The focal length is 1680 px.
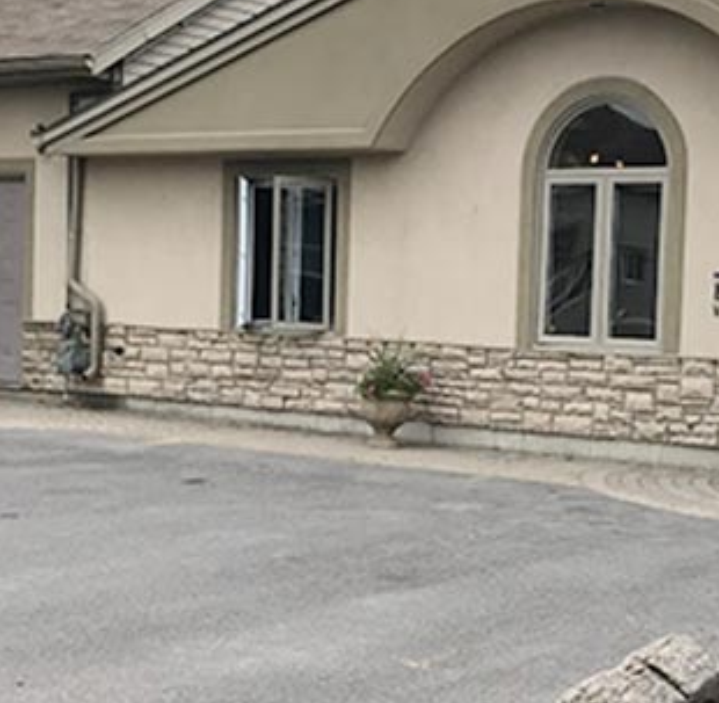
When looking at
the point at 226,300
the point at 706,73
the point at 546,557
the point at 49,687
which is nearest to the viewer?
the point at 49,687

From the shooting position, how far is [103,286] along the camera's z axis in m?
17.3

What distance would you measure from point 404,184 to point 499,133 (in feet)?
3.56

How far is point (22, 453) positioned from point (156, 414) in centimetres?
331

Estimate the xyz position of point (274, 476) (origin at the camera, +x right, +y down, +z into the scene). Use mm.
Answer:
(-634, 940, 12614)

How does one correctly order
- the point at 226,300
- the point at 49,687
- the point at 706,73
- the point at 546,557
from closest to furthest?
1. the point at 49,687
2. the point at 546,557
3. the point at 706,73
4. the point at 226,300

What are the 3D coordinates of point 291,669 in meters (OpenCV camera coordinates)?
(-0.27, 1.26, 6.65)

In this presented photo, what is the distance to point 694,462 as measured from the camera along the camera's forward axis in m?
13.3

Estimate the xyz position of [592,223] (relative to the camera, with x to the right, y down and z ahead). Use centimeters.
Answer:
(193, -106, 1388)

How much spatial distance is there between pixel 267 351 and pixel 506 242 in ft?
9.38

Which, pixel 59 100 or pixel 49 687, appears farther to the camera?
pixel 59 100

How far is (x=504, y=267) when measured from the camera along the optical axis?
1429 cm

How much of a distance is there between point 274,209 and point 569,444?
388 cm

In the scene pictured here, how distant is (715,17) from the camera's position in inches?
498

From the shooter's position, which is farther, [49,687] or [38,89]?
[38,89]

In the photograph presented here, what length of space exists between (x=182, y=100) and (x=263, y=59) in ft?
3.49

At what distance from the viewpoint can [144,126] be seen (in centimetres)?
1639

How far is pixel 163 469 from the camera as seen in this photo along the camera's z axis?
42.1ft

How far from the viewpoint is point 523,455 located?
14.1 metres

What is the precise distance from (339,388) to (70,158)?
13.8ft

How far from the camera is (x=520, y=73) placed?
1419 centimetres

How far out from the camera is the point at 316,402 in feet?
51.1

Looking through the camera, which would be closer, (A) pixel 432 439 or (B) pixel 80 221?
(A) pixel 432 439
